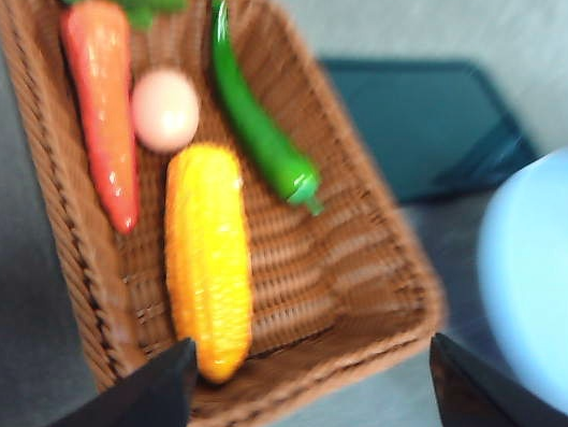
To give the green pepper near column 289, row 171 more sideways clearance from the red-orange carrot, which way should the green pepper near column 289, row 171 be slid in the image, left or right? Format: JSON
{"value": "right"}
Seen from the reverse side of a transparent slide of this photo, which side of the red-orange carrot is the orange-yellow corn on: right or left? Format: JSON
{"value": "left"}
